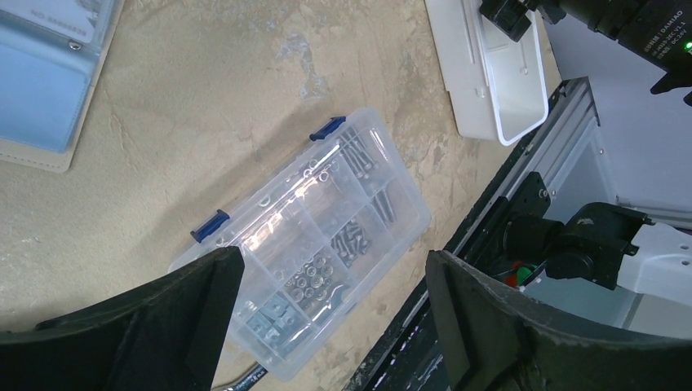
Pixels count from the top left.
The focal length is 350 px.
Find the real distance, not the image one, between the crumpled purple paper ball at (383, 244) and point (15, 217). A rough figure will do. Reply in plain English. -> I can't find the crumpled purple paper ball in this picture.
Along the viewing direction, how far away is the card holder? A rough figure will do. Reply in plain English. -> Roughly 0.20 m from the viewpoint.
